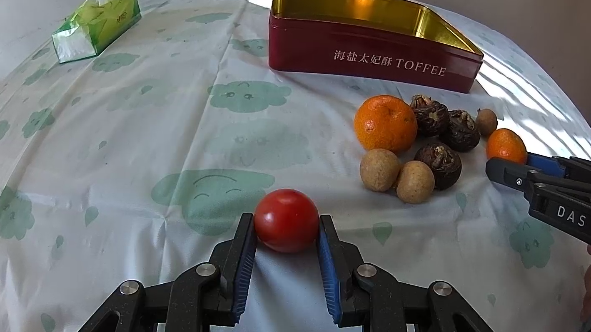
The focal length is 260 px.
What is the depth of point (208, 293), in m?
0.069
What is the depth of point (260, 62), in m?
0.237
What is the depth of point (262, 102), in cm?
19.5
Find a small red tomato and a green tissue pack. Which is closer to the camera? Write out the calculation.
Small red tomato: at (285, 220), depth ≈ 10.3 cm
Green tissue pack: at (96, 19), depth ≈ 24.4 cm
Depths: 10.3 < 24.4
Closer to the camera: small red tomato
